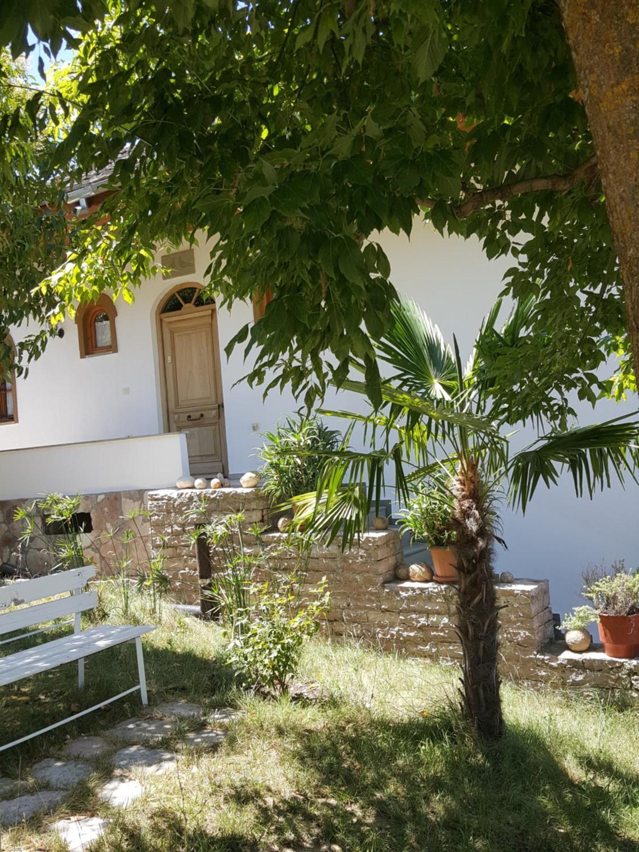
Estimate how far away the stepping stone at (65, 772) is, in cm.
414.5
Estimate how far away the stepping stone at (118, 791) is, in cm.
382.4
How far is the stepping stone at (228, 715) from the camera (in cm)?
492.2
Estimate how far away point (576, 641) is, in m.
5.801
